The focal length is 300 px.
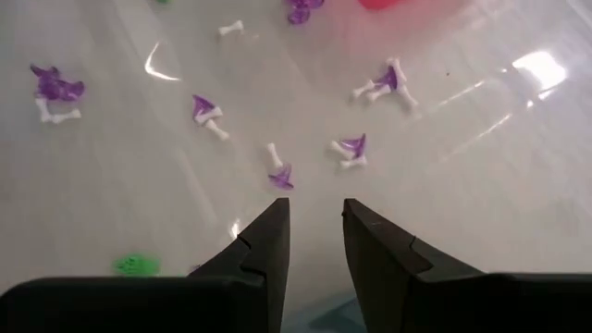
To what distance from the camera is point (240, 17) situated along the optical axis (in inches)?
12.29

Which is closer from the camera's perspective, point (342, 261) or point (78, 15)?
point (342, 261)

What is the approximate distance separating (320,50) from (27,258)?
32.3 centimetres

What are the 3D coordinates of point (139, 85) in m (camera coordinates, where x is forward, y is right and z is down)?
(0.292, -0.151, -0.077)

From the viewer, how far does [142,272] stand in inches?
9.63

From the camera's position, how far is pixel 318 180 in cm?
27.2

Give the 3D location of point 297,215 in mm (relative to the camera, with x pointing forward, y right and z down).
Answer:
(265, 2, 44)

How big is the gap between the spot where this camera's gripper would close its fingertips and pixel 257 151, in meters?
0.177

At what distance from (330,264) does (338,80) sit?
0.173 m

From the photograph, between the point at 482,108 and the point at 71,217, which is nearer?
the point at 71,217

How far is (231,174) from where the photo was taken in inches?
10.73

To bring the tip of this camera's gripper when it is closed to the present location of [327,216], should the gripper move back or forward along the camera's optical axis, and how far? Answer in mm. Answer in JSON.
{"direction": "forward", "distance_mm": 156}

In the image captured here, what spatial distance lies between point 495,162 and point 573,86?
121 mm

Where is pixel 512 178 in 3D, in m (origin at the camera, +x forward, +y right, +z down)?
(0.275, 0.201, 0.012)

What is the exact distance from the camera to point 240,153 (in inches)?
10.92

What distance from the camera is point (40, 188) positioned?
26.7cm

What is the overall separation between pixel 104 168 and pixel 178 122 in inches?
3.05

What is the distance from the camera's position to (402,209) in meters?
0.267

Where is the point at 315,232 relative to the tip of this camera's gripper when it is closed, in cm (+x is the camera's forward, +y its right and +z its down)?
(15.2, 0.8, 4.0)

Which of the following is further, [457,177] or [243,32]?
[243,32]

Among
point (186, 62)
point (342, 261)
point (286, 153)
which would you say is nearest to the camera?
point (342, 261)

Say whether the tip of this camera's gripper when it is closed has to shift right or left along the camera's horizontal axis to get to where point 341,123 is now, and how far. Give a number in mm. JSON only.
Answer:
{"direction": "right", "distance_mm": 34}

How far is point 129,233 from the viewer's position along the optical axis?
0.259 metres

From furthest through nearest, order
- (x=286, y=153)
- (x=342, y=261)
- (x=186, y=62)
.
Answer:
1. (x=186, y=62)
2. (x=286, y=153)
3. (x=342, y=261)

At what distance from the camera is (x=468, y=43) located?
0.309m

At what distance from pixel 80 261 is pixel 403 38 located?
36.7cm

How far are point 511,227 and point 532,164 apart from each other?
0.065m
